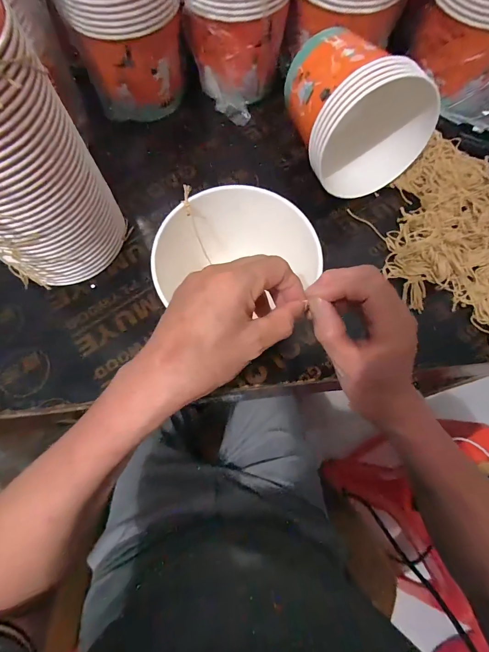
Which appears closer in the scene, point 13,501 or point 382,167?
point 13,501

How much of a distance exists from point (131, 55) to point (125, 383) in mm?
505

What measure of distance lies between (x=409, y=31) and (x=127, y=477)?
0.911 meters

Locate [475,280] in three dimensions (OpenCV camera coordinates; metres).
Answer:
(0.313, -0.061, 0.449)

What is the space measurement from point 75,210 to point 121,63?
10.16 inches

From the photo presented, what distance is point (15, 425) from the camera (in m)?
0.588

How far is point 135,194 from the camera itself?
54.5cm

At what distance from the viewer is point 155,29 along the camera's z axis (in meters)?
0.472

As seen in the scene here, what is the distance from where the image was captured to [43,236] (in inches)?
14.69

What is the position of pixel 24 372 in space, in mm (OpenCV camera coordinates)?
(-283, 59, 425)

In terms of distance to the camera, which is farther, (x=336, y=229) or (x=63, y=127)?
(x=336, y=229)

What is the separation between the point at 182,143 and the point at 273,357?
1.409 ft

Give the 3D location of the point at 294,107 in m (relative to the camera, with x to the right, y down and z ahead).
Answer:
(0.072, -0.318, 0.482)

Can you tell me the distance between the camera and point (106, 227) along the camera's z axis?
18.13 inches

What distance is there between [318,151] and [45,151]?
32.4cm

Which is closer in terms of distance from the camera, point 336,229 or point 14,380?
point 14,380

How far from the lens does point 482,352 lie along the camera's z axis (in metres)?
0.438

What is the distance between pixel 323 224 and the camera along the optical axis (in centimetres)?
49.9

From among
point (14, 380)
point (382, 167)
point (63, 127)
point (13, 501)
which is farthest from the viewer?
point (382, 167)

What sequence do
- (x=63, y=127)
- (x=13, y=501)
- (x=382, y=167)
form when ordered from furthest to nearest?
(x=382, y=167), (x=63, y=127), (x=13, y=501)

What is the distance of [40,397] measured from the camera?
0.416 m

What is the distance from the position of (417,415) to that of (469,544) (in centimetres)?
14.0

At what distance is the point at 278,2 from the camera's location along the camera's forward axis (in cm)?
45.6
